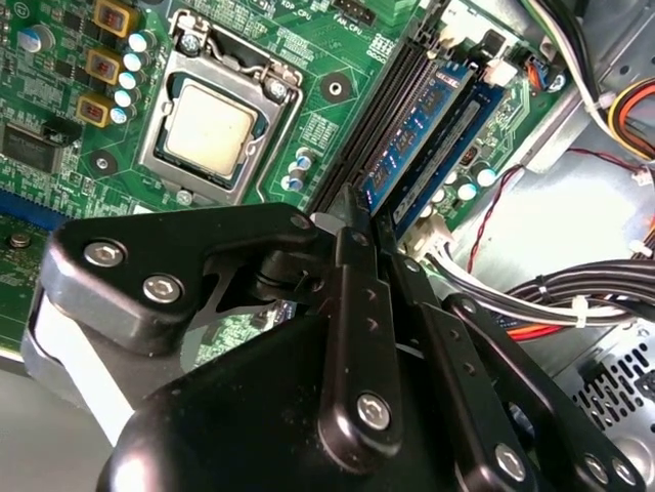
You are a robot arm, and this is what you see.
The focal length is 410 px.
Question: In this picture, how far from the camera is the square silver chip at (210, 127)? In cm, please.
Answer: 16.1

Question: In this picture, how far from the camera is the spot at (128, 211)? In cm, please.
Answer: 19.0

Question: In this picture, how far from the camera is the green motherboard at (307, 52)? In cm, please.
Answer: 15.2

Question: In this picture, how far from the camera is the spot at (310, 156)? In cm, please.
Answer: 17.1

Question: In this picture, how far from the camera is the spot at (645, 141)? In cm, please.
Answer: 14.6

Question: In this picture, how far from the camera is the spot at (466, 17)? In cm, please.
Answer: 13.7

